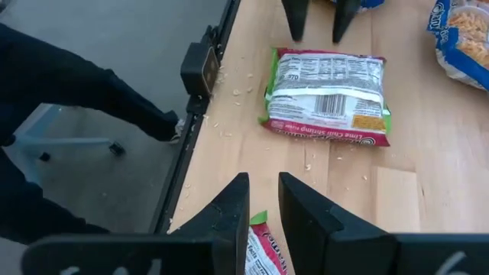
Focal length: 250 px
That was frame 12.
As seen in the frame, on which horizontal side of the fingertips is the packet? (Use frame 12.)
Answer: right
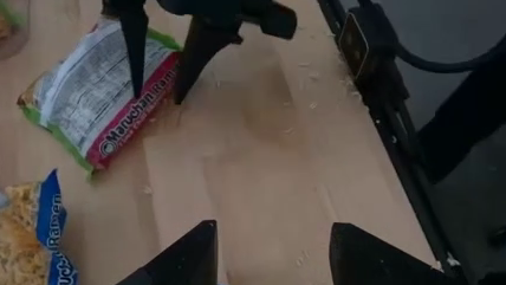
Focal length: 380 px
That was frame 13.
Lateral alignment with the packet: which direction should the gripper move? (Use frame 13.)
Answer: left
